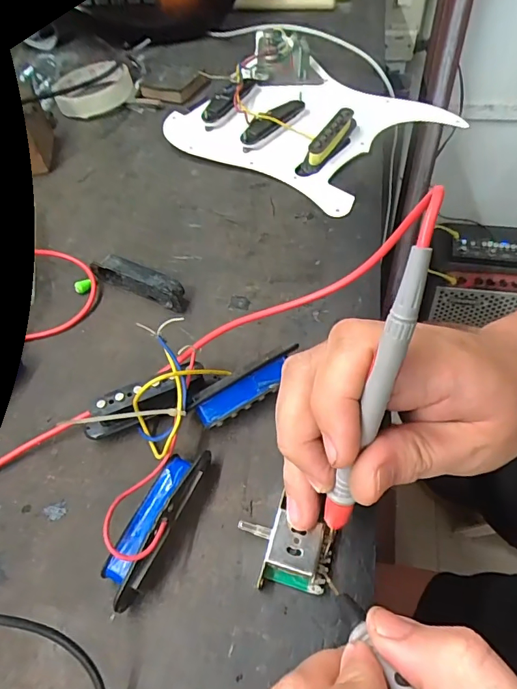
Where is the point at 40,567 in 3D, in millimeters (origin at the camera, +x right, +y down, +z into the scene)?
(-108, 111, 219)

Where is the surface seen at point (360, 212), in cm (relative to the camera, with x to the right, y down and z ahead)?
(8.3, -10.7, 35.9)

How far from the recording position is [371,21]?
0.583m

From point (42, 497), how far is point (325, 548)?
0.152 m

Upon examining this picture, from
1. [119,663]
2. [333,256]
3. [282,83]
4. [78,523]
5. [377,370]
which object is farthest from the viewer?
[282,83]

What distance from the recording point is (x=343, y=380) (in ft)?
0.534

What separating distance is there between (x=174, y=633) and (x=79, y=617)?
4.6cm

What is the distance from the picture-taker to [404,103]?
42.6 centimetres

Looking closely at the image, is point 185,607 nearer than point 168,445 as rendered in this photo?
Yes

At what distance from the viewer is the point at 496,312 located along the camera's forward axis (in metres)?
1.032

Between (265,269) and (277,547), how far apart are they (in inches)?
7.56

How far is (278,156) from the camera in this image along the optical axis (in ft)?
1.287

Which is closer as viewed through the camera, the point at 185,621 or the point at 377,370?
the point at 377,370

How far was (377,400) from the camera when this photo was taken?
0.534 ft

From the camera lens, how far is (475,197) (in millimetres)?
1006

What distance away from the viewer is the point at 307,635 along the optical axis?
197 millimetres

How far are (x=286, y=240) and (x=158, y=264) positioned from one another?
0.101m

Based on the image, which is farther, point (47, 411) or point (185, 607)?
point (47, 411)

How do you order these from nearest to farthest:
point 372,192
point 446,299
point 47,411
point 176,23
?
point 47,411
point 372,192
point 176,23
point 446,299

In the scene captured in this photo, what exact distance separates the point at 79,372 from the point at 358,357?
0.644 feet

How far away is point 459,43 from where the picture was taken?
73.4 centimetres

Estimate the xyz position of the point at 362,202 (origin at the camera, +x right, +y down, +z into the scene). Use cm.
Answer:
(8.6, -11.7, 36.5)

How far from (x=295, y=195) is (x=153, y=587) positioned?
0.301 meters
